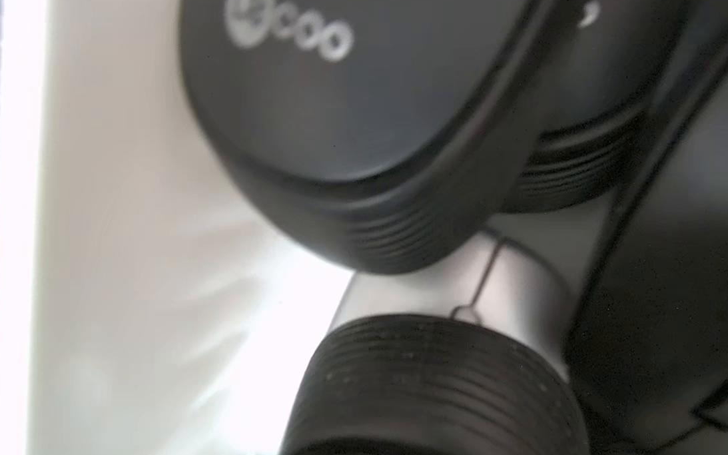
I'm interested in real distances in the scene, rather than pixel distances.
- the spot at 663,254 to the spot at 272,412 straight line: 11.8 cm.
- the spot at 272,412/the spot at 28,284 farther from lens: The spot at 272,412.
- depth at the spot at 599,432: 8.7 cm.
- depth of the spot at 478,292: 9.3 cm.
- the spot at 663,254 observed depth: 6.0 cm.
